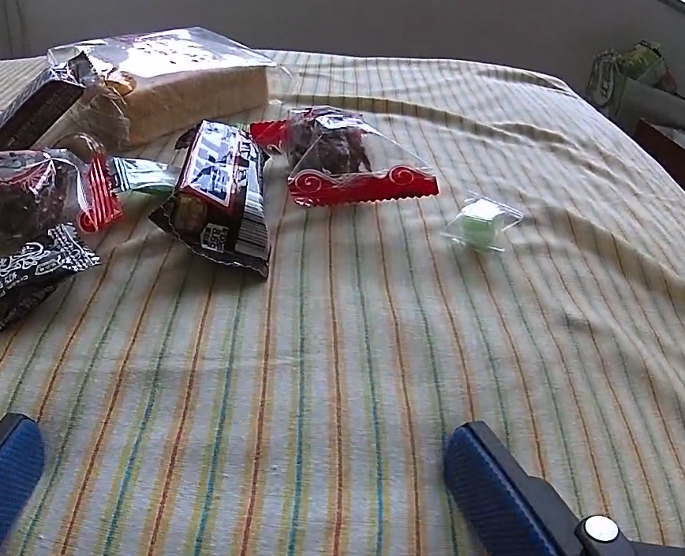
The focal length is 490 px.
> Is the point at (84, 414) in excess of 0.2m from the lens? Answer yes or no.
No
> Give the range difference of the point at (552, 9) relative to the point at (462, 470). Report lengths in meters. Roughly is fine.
0.61m
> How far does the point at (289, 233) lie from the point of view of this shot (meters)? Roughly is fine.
0.17m
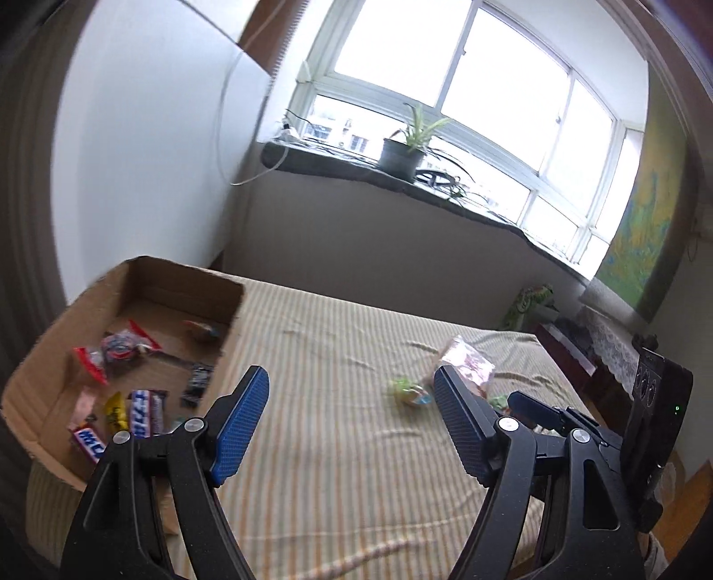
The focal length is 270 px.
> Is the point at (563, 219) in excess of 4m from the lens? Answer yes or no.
No
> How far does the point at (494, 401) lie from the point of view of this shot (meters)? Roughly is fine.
0.34m
